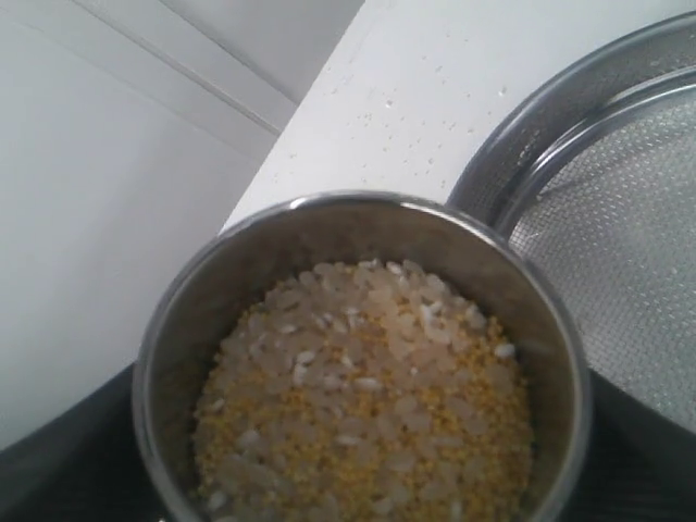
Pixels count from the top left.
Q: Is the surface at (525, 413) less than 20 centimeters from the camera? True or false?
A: true
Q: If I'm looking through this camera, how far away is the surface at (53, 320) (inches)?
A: 32.4 inches
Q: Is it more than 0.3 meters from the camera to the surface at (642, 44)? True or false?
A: false
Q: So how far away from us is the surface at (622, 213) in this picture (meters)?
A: 0.240 meters
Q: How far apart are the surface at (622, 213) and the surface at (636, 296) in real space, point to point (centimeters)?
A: 3.7 centimeters
